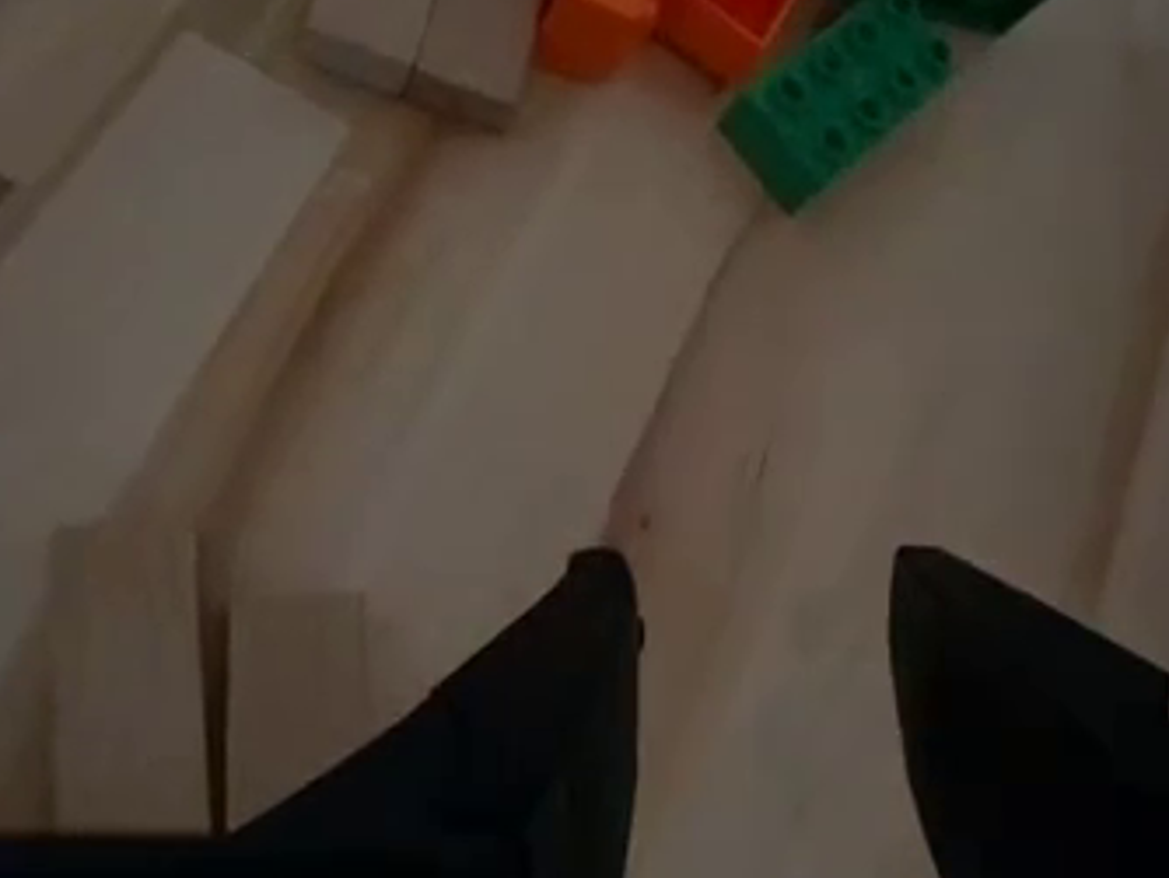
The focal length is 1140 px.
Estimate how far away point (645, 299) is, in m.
0.283
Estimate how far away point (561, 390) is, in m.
0.269
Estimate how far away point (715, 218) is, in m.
0.296
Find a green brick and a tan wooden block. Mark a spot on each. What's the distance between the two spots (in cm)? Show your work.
Green brick: at (841, 92), depth ≈ 29.9 cm
Tan wooden block: at (474, 61), depth ≈ 26.4 cm
Difference in the image plane ≈ 9.1 cm
Depth difference = 29.9 - 26.4 = 3.5 cm
Distance = √(difference in the image plane² + depth difference²) = √(9.1² + 3.5²) = 9.7 cm
